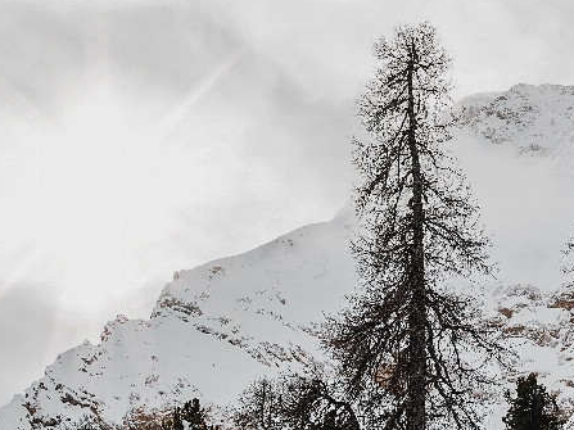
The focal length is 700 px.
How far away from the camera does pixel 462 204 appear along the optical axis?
14.1 meters

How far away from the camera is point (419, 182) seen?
46.8 ft

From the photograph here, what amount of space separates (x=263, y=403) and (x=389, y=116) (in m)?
9.47

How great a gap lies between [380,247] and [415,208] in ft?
3.48

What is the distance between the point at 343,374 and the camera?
14.5 metres

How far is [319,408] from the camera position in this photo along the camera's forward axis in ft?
52.0

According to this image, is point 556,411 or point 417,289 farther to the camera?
point 556,411

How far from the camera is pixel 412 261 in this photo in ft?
45.9

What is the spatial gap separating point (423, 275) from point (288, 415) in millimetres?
4660

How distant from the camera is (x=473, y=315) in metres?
13.9

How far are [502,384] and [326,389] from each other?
12.6 feet

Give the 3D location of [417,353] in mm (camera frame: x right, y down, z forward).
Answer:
(2559, 2692, 13626)

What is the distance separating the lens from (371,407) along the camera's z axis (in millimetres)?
13958

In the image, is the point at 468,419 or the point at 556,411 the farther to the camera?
the point at 556,411

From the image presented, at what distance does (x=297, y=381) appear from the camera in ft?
63.4

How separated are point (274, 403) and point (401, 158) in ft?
25.3

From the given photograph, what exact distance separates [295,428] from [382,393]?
9.34ft

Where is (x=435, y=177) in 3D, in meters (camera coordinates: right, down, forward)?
(3.10, -0.77, 14.40)

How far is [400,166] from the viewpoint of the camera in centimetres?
1461

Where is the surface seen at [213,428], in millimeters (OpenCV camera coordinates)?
(-2257, 6668, 22371)
